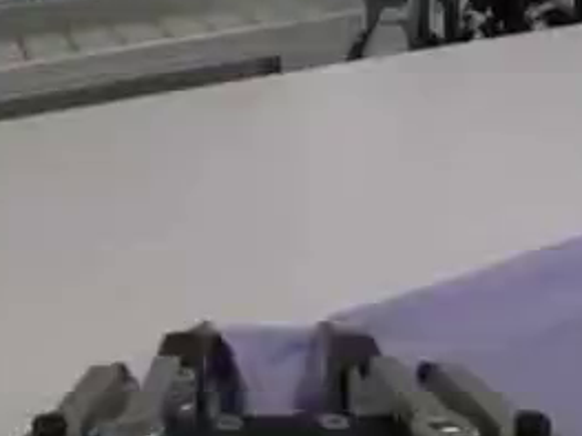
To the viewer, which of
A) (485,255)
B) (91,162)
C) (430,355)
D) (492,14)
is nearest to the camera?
(430,355)

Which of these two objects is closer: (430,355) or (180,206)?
(430,355)

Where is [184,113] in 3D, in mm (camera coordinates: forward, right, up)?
(437, -65, 63)

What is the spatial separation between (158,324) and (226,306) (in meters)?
0.025

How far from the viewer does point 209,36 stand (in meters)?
0.866

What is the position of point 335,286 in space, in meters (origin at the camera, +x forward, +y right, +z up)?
(0.270, 0.015, -0.025)

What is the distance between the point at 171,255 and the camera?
0.952ft

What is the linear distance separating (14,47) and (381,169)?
2.206 ft

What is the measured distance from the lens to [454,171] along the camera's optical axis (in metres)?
0.356

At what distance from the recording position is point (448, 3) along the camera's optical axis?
109.5 centimetres

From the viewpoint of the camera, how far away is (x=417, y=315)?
25.5cm

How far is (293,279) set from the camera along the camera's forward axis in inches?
10.82

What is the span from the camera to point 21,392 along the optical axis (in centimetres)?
21.9

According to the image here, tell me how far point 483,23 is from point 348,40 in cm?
27.4

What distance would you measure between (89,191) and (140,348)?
0.425 ft

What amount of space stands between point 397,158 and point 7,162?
205 millimetres

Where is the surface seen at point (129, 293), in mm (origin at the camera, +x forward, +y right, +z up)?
(268, -60, -28)

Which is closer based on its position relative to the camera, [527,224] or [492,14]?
[527,224]

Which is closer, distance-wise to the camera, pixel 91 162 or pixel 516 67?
pixel 91 162

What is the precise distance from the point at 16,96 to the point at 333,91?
18.48 inches

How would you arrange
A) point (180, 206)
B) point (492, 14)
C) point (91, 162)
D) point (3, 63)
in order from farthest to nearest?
point (492, 14), point (3, 63), point (91, 162), point (180, 206)

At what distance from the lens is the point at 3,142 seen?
405 millimetres

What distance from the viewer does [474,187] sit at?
1.118 ft
